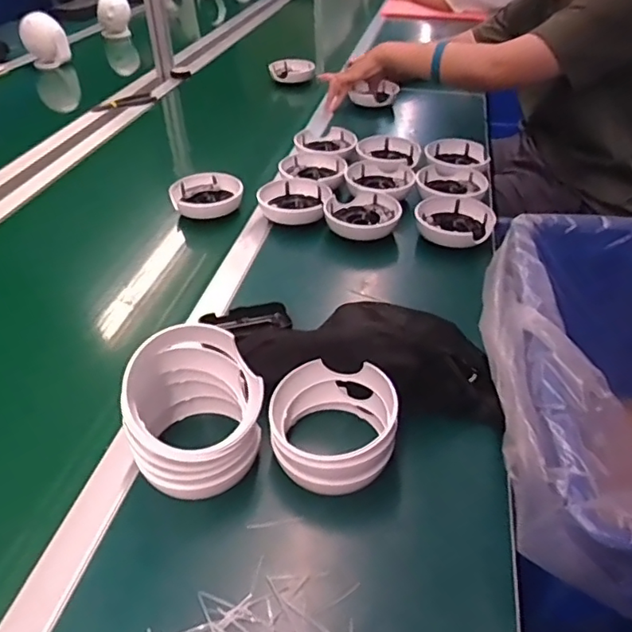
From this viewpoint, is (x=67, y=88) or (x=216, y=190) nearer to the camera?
(x=216, y=190)

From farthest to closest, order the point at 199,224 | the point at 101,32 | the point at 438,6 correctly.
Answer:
1. the point at 438,6
2. the point at 101,32
3. the point at 199,224

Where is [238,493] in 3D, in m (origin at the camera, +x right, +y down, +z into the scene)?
(-0.073, 0.166, 0.519)

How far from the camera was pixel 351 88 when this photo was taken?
1.357 meters

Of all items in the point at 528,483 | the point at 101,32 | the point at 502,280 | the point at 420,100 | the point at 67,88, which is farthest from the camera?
the point at 101,32

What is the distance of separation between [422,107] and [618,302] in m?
0.743

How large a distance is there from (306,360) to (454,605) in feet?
0.827

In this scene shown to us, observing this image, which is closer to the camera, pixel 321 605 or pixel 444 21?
pixel 321 605

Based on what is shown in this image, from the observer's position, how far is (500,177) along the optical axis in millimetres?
1417

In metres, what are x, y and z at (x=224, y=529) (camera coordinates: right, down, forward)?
(-0.081, 0.188, 0.489)

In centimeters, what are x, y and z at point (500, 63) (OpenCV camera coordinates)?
(38.1, -52.3, 114.7)

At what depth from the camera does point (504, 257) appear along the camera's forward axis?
0.611 meters

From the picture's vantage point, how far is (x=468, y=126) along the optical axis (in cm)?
127.7

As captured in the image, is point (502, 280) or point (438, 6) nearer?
point (502, 280)

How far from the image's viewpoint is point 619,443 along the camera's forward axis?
17.84 inches

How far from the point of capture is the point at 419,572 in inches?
18.36

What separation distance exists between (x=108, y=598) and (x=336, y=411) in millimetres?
264

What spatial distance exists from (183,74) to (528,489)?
1.502 meters

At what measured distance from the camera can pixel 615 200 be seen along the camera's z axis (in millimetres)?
1401

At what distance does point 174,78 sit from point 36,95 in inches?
19.71

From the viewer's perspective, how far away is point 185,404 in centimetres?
57.8

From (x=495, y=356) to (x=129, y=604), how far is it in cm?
36.8

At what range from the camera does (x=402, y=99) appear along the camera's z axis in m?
1.317
